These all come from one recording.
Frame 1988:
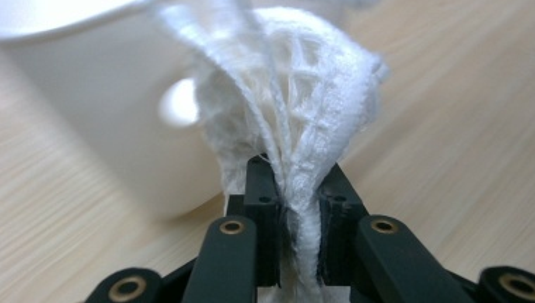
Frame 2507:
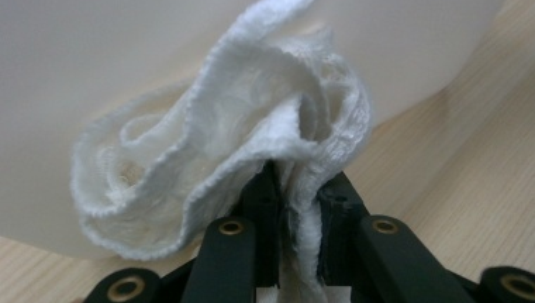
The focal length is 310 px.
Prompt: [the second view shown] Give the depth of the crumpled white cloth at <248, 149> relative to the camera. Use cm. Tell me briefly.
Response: Close to 7.9cm.

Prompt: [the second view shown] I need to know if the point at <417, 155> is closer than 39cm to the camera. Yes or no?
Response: yes

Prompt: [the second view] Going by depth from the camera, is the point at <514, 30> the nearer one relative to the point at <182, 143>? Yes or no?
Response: no

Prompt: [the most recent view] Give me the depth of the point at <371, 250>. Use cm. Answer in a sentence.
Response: Its depth is about 6.3cm.

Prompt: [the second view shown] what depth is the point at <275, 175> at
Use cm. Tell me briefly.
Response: Somewhere near 9.0cm.

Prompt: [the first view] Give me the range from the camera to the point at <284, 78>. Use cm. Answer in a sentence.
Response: It's 8.9cm away.

